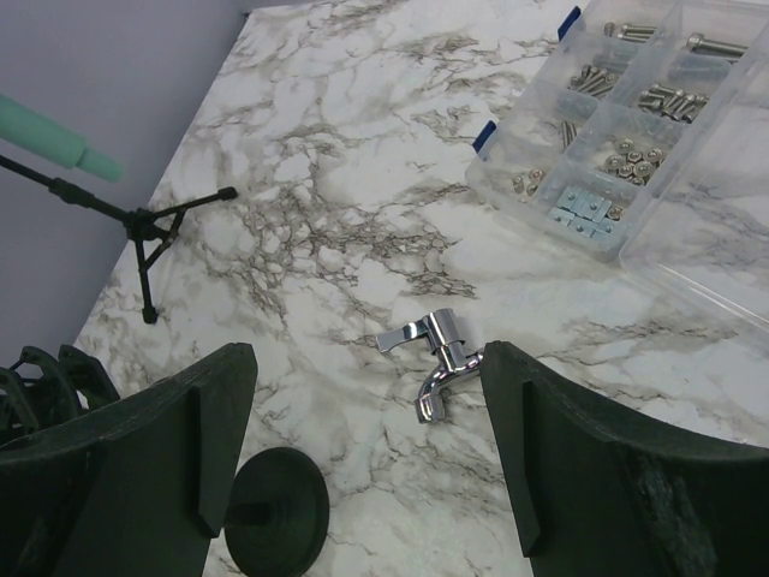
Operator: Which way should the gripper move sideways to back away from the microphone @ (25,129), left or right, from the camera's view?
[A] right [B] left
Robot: [A]
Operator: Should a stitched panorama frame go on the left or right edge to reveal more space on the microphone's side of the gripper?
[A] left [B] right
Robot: [A]
